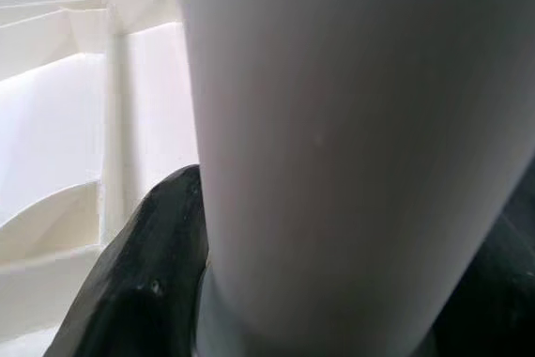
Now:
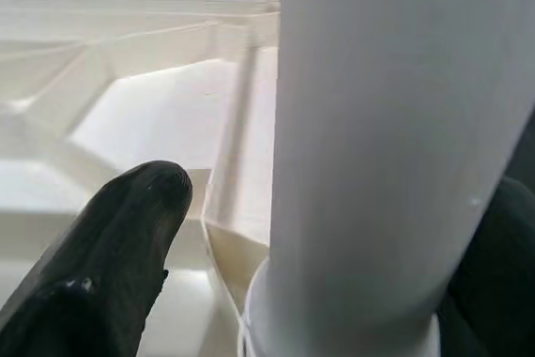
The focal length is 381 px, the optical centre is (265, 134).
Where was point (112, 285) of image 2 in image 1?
on the gripper
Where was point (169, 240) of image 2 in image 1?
on the gripper
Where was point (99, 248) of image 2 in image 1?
on the gripper
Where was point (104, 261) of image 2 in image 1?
on the gripper
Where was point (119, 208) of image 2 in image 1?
on the gripper
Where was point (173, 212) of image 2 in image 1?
on the gripper
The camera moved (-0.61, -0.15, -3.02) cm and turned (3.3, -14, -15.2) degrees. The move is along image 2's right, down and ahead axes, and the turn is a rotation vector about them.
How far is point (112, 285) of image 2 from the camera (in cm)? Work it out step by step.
Same point in image 1: it moves with the camera, so can't triangulate
Depth ≈ 6.0 cm
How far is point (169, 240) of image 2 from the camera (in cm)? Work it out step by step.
Same point in image 1: it moves with the camera, so can't triangulate
Depth ≈ 8.0 cm
